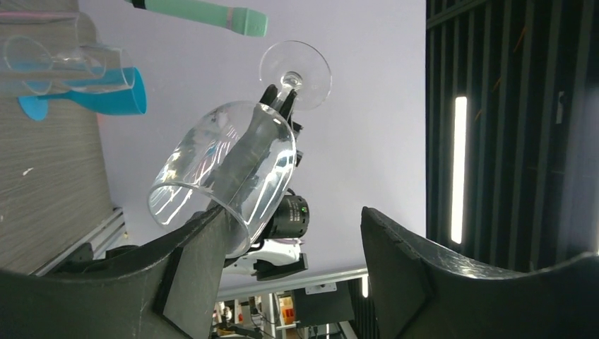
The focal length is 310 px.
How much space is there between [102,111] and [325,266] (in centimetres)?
74.2

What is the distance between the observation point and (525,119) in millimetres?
1837

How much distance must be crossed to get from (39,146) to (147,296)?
0.600 metres

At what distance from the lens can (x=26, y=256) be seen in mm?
453

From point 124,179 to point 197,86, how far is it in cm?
31.3

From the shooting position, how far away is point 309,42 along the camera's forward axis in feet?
2.785

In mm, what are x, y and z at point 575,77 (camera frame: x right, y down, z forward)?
(1453, -489, 1589)

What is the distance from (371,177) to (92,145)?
0.757m

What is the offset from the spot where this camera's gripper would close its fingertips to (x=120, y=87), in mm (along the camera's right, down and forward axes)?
(-256, -139, 289)

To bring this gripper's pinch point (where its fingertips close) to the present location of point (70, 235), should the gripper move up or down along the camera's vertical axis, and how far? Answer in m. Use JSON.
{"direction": "down", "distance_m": 0.106}

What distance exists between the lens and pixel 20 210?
449mm

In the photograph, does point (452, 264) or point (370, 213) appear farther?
point (370, 213)

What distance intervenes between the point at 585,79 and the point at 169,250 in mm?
2144

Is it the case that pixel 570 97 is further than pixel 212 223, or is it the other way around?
pixel 570 97

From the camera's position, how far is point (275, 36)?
828mm

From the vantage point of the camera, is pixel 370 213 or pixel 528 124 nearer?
pixel 370 213

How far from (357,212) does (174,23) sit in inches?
29.11

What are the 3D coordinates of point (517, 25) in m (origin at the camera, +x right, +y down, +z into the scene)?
(1.344, -0.891, 1.859)

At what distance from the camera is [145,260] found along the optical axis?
0.250 feet

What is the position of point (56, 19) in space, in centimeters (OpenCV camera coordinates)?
(-19.6, -12.2, 24.4)

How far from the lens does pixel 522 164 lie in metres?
1.897

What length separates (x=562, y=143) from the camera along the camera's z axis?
1742 millimetres

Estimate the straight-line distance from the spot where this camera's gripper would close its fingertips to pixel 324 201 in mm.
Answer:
796

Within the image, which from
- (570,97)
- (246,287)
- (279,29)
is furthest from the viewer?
(570,97)

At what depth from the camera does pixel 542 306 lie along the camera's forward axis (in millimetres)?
42

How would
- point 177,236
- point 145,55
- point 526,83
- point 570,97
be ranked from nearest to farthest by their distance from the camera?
point 177,236, point 145,55, point 570,97, point 526,83

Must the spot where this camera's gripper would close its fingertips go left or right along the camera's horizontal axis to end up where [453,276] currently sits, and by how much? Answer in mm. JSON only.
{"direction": "right", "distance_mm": 33}
